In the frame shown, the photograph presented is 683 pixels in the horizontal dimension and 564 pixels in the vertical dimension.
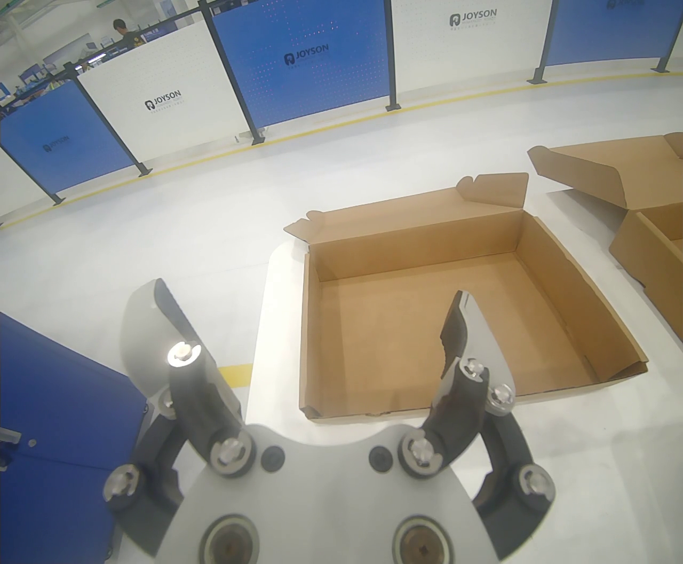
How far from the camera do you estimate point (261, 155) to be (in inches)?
105.31

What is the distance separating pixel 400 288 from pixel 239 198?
2.154 m

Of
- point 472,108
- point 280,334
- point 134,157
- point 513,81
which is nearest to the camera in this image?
point 280,334

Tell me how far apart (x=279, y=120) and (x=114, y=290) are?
2343 millimetres

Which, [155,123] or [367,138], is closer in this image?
[367,138]

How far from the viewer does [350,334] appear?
349mm

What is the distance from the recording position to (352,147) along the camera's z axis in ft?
7.630

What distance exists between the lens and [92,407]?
2.978 ft

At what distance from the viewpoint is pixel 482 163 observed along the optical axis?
1748 mm

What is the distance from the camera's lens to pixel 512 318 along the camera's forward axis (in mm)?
315

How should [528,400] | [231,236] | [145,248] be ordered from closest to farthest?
[528,400] < [231,236] < [145,248]

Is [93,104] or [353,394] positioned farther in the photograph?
[93,104]

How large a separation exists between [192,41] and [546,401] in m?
3.342

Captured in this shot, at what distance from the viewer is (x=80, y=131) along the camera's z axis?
2.639m

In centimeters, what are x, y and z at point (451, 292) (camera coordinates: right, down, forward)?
(17.1, 1.6, 35.9)

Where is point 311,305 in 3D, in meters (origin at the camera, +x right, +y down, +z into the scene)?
(-0.025, 0.032, 0.332)

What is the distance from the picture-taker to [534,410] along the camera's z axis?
0.819 feet

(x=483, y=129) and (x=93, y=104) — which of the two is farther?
(x=93, y=104)

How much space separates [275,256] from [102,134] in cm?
371.7

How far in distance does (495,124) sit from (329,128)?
1.594m

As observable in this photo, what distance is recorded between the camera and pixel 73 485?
0.773 metres

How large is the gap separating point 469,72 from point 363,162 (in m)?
1.679

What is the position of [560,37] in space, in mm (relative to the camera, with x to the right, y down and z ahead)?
(2245, -2383, 2158)
